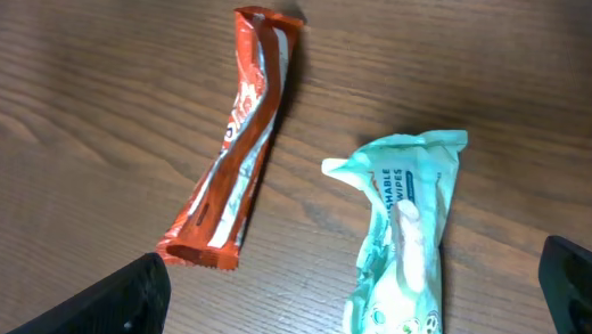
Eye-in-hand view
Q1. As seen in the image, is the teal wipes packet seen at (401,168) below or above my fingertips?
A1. above

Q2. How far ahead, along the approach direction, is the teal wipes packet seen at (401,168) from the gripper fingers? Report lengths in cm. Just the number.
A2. 9.7

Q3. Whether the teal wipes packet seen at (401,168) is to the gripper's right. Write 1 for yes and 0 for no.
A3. 1

